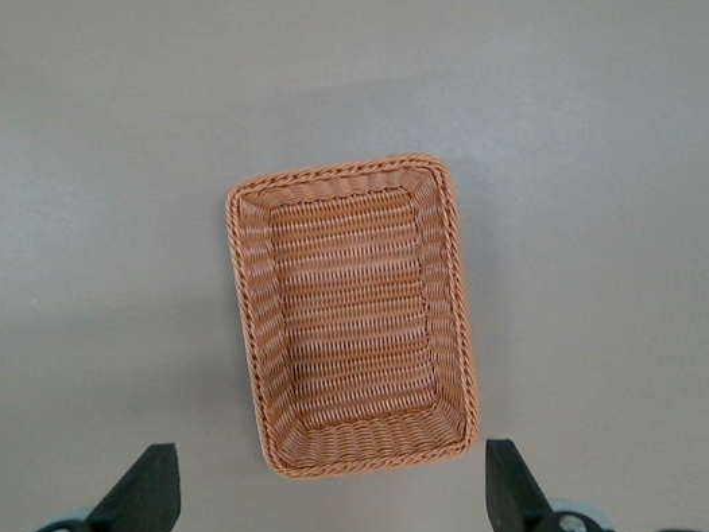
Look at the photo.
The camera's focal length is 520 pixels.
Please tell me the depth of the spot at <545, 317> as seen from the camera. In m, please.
~0.622 metres
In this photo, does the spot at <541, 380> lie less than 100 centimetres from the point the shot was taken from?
yes
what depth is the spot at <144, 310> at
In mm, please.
~633 millimetres
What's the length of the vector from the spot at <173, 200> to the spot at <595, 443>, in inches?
~23.3 inches
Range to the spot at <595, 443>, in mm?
~637 millimetres
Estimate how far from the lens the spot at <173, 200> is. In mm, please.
~617 millimetres
